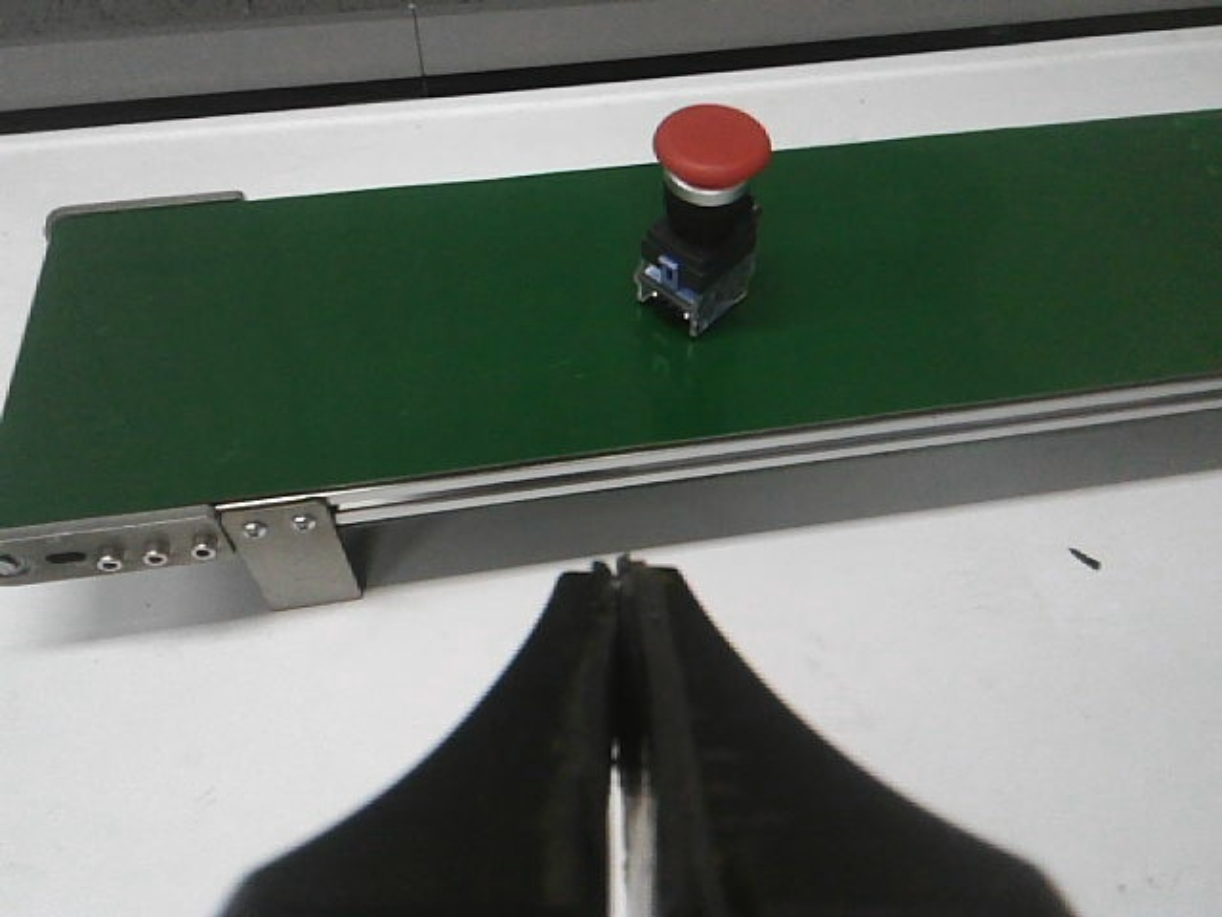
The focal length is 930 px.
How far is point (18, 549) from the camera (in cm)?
29.3
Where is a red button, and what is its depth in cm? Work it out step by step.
Location: (711, 144)
Edge pixels: (653, 147), (770, 147)
Apparent span = 770 - 653 = 117 px
Real span: about 3.6 cm
Distance = focal length * real span / apparent span = 930 * 3.6 / 117 = 28.6 cm
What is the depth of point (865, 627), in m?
0.36
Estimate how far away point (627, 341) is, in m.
0.35
